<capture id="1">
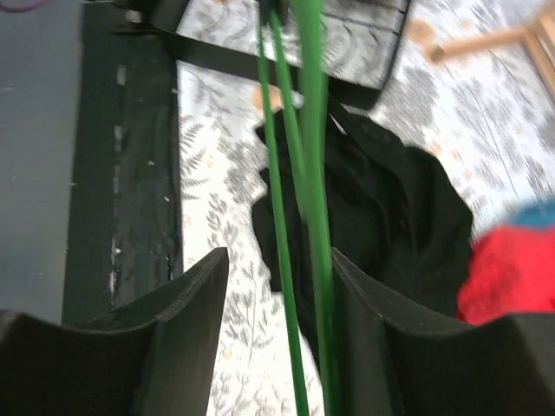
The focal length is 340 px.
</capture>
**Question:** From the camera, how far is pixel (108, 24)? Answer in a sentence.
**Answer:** The depth is 465 mm.

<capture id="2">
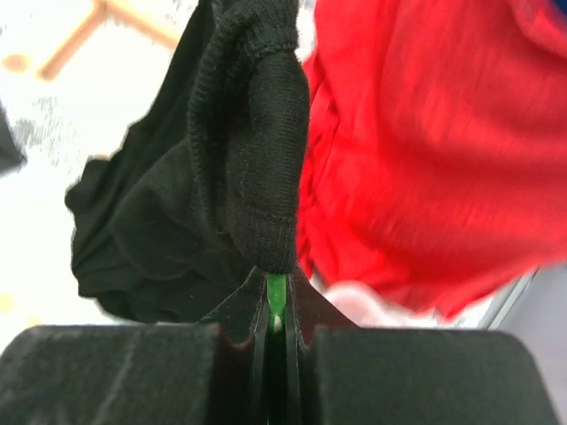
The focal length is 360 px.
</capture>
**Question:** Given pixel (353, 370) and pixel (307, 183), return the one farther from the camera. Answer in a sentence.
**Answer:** That's pixel (307, 183).

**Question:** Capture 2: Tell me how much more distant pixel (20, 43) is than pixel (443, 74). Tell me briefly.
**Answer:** Looks like 177 mm.

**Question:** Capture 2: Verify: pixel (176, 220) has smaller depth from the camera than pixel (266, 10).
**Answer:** no

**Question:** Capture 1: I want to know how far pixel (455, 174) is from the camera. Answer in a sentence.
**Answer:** Pixel (455, 174) sits about 425 mm away.

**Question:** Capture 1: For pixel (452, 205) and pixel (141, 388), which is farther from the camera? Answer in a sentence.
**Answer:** Pixel (452, 205) lies farther out.

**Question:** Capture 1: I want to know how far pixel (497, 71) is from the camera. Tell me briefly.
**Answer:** Roughly 462 mm from the viewpoint.

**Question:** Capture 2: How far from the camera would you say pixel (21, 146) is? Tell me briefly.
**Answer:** Around 465 mm.

